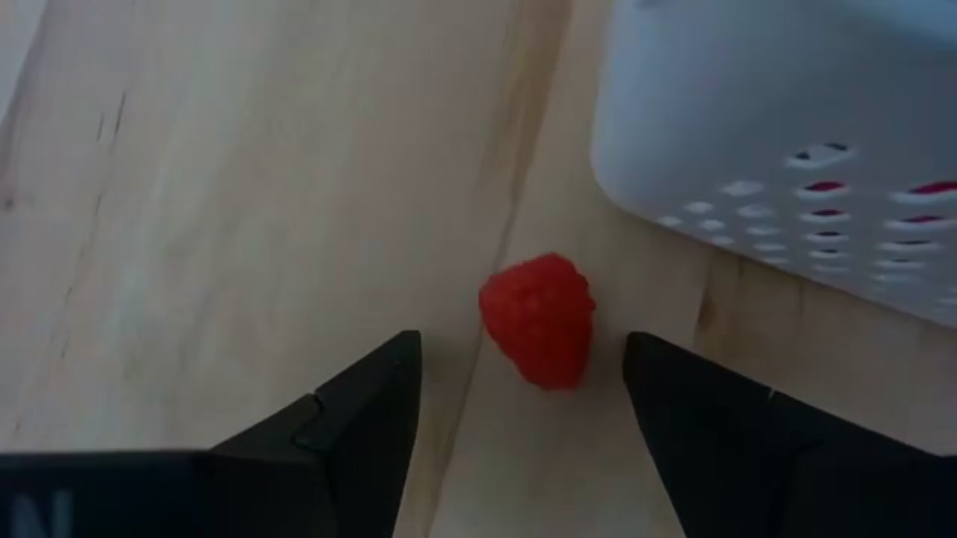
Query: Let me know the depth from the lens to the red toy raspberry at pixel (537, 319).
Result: 0.104 metres
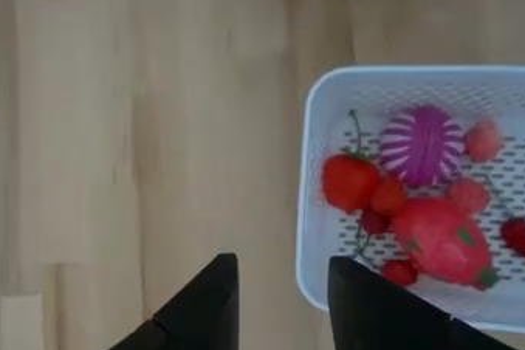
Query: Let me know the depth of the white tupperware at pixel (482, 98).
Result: 0.328 metres
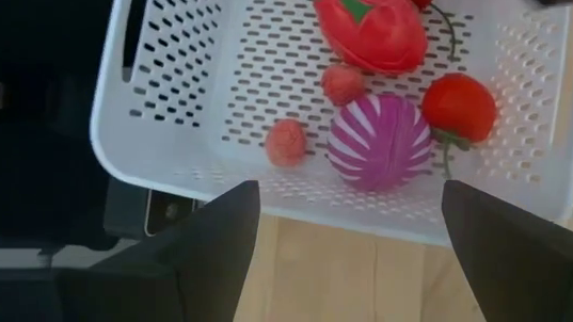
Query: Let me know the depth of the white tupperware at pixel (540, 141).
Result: 0.152 metres
